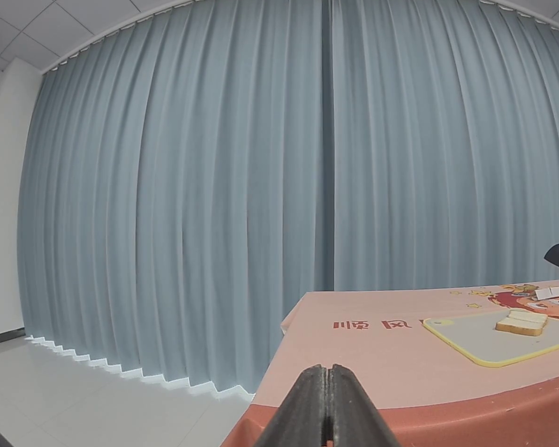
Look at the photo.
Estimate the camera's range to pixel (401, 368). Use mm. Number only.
233
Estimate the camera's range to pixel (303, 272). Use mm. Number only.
1221
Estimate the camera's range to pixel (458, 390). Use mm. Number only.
166
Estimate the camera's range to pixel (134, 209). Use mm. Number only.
1470
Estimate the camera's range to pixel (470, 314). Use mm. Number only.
382
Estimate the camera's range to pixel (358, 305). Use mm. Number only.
544
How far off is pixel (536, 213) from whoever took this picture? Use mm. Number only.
963
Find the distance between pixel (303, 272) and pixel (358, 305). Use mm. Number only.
682
